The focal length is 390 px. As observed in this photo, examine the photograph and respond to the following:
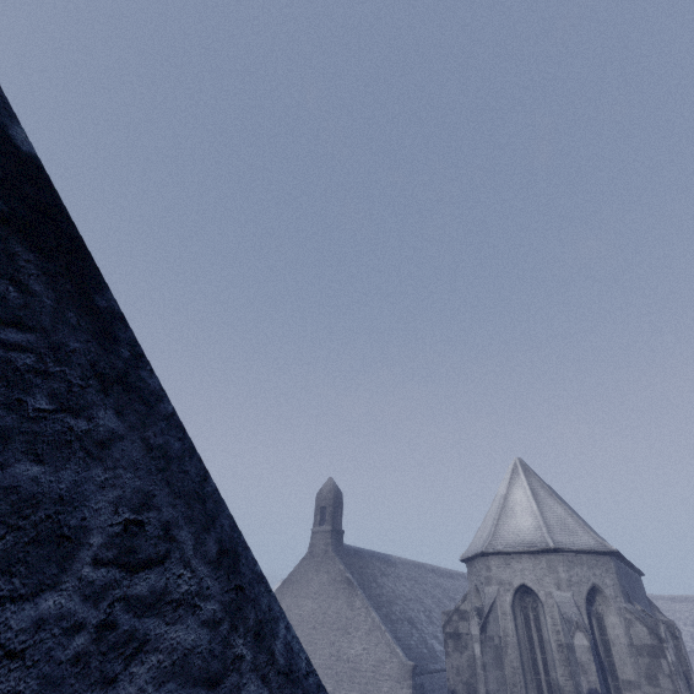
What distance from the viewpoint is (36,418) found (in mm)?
1500

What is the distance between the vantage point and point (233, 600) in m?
1.83

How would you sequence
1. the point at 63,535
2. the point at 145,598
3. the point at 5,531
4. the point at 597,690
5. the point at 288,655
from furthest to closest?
the point at 597,690 > the point at 288,655 > the point at 145,598 > the point at 63,535 > the point at 5,531

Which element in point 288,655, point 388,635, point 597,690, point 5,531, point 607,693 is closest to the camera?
point 5,531

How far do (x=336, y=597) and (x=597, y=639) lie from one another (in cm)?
1407

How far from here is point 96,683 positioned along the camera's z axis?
1.39 metres

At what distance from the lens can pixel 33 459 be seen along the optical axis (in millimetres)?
1455

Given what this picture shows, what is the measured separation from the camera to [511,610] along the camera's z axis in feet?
50.7

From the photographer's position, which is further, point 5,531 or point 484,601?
point 484,601

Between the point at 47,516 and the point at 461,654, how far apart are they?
21.1 meters

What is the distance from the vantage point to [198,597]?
67.8 inches

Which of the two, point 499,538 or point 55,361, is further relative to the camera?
point 499,538

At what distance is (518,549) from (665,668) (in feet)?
17.9

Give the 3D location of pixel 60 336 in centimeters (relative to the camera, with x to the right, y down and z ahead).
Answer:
(-117, -4, 165)

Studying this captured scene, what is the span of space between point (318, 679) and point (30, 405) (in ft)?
6.44

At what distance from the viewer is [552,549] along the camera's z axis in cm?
1541

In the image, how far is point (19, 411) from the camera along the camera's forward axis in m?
1.47

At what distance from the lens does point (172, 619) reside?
162 centimetres

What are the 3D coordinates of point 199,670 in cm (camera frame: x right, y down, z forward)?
(-59, 131, 164)

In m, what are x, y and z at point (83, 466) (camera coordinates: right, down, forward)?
(-1.02, 0.46, 1.56)

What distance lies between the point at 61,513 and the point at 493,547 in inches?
738

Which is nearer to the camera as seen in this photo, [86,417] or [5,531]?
[5,531]

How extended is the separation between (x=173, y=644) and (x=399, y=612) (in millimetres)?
27460
